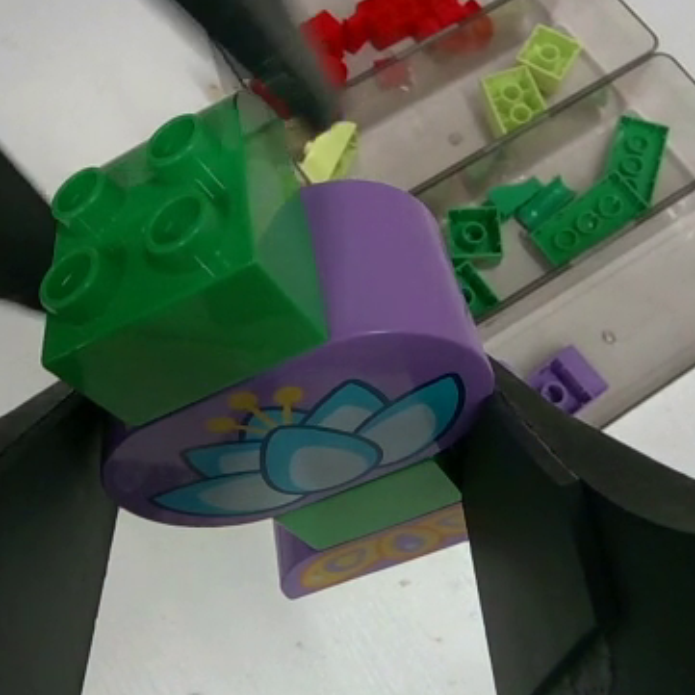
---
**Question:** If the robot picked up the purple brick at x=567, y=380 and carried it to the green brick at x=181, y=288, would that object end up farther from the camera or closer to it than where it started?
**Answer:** closer

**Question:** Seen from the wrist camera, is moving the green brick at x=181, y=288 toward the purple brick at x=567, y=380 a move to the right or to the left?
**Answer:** right

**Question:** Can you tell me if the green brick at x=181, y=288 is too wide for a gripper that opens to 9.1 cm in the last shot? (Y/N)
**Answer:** N

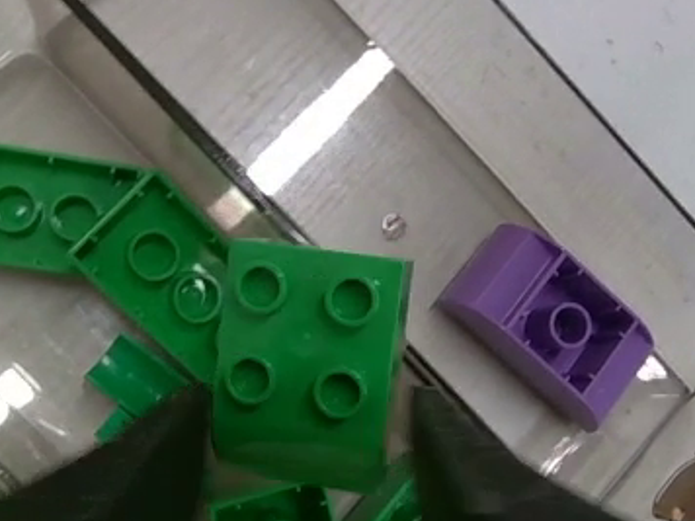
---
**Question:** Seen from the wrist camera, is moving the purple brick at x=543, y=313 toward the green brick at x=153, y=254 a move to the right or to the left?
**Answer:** left

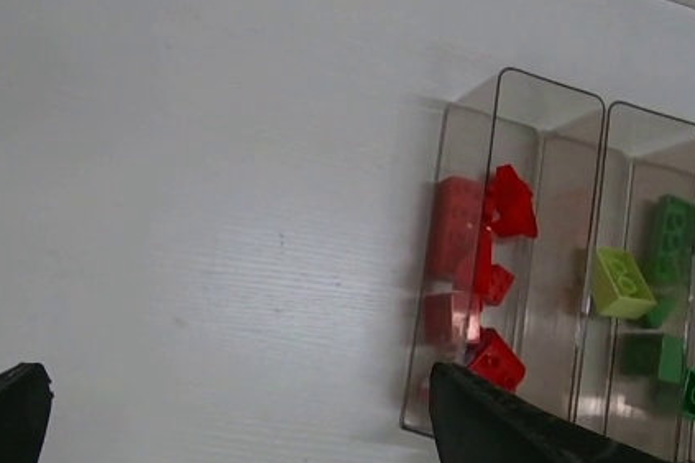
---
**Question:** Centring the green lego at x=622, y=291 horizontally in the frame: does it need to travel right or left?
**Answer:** left

